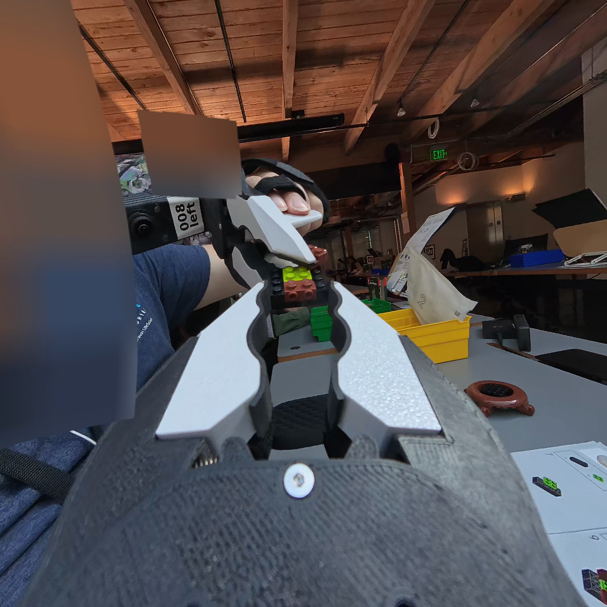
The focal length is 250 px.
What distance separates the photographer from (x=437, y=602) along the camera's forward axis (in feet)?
0.122

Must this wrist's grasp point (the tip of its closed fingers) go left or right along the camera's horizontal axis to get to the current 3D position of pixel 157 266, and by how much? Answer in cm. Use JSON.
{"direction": "left", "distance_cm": 20.8}

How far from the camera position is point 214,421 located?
6.5 centimetres

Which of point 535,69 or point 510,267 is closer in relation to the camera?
point 510,267

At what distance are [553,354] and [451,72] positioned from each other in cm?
485.3

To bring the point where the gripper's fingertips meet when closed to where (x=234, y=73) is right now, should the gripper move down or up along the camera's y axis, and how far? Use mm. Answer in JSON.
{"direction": "up", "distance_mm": 2670}

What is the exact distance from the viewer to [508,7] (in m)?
2.758

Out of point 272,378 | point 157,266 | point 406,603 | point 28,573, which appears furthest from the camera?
point 272,378

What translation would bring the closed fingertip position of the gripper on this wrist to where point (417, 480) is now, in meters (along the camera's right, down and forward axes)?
(0.024, 0.048, -0.103)

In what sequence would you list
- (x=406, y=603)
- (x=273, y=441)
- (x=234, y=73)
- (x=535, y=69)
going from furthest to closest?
(x=535, y=69), (x=234, y=73), (x=273, y=441), (x=406, y=603)

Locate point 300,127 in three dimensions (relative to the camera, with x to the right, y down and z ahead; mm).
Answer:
(-43, -2510, 3633)

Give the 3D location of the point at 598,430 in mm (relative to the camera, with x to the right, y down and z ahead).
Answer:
(385, 165, 332)

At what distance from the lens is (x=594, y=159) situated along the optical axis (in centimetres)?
378.4

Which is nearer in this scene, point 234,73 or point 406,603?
point 406,603

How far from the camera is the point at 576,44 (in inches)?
127.40

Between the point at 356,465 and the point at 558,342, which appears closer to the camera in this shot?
the point at 356,465

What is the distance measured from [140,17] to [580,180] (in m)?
7.081

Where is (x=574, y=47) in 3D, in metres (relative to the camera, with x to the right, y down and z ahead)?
(3.470, -3.280, 3.260)

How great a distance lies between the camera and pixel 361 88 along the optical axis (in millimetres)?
3669

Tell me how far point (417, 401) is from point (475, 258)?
9.012 ft

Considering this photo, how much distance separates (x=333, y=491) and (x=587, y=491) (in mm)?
383

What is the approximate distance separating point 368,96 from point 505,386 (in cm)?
456.6

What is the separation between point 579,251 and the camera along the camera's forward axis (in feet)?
5.660

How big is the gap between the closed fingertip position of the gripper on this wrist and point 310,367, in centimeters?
60.5

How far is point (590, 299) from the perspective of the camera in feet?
5.841

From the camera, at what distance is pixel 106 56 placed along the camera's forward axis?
2571 millimetres

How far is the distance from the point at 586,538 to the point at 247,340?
1.130 ft
